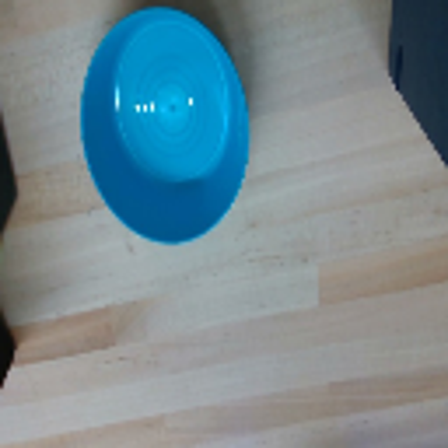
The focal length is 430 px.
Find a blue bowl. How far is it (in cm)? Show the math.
Location: (166, 117)
Edge pixels: (82, 126), (246, 126)
Apparent size = 246 - 82 = 164 px
True size ≈ 12.1 cm
Depth = focal length · true size / apparent size = 430 · 12.1 / 164 = 31.7 cm
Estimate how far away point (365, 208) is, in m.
0.365
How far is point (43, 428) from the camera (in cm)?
44.9
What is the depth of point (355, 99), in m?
0.333
